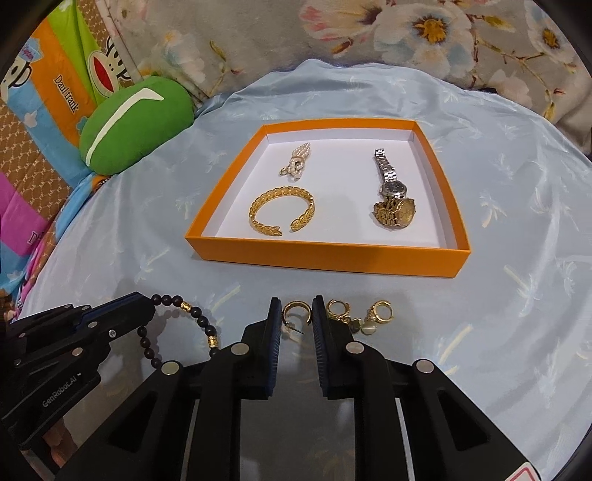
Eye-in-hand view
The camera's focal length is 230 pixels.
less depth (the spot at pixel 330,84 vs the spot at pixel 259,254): spot at pixel 259,254
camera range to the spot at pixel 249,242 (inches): 6
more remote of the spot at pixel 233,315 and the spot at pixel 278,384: spot at pixel 233,315
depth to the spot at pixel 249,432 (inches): 4
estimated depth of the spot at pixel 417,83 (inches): 11
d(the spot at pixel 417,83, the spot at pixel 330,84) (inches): 6
